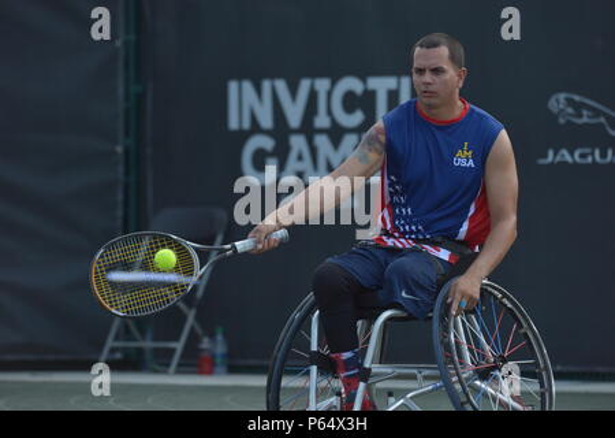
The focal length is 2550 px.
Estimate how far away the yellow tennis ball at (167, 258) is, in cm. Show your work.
Endpoints: (165, 248), (165, 271)
Physical size ~ 7.9 cm
Size in pixels = 271 - 248 = 23 px
Depth = focal length * physical size / size in pixels = 2550 * 7.9 / 23 = 875.9 cm
